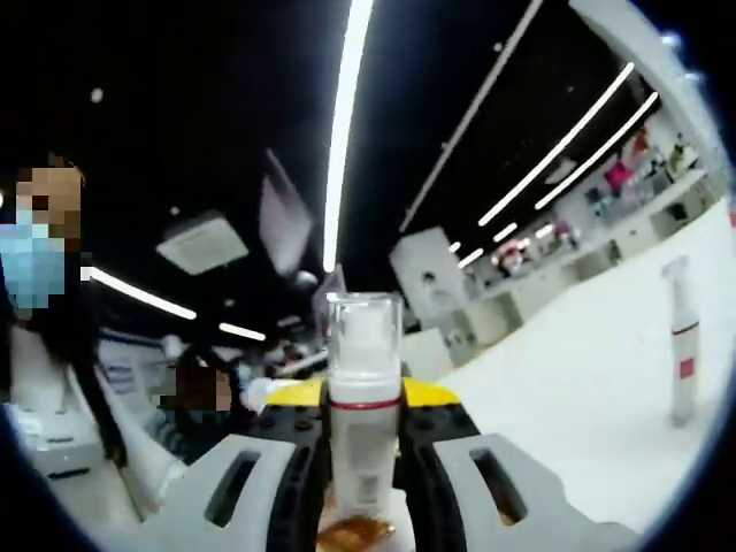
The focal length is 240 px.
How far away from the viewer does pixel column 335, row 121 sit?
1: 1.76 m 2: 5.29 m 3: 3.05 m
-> 1
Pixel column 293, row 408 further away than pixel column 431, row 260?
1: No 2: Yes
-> 1
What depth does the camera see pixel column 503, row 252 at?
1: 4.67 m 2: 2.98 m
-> 1
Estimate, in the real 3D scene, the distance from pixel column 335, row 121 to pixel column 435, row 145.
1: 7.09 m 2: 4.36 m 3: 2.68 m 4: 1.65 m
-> 4
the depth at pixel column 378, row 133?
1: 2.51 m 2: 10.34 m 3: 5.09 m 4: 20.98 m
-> 1
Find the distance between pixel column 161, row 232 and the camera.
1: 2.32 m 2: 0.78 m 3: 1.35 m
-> 1
